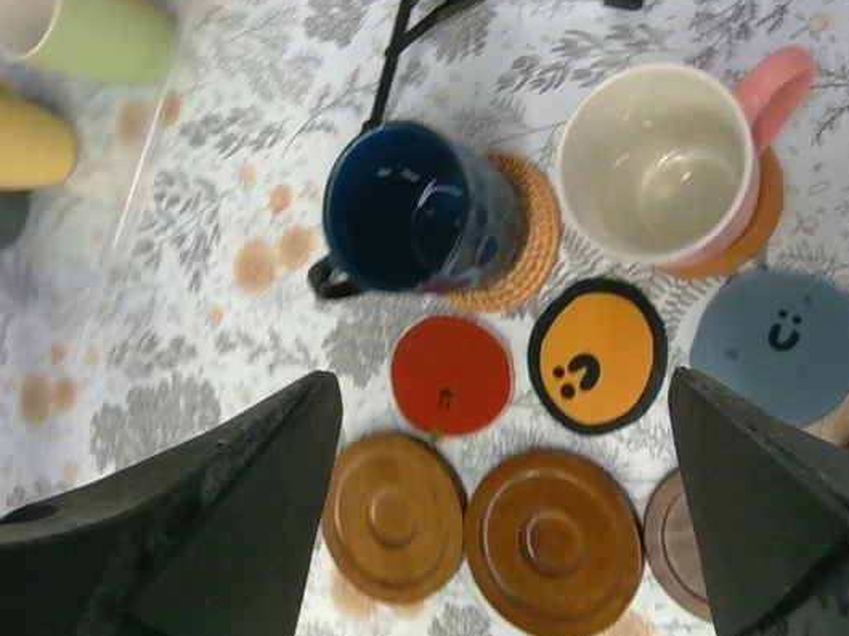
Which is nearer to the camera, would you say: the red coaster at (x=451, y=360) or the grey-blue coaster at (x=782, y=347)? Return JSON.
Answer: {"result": "grey-blue coaster"}
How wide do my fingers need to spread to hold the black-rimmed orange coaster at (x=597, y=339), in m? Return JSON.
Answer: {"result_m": 0.085}
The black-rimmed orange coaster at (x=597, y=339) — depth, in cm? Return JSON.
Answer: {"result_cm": 40.1}
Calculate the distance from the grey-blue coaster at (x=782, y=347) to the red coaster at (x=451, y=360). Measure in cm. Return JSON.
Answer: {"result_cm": 19.6}
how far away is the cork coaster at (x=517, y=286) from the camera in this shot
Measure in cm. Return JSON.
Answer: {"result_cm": 42.1}
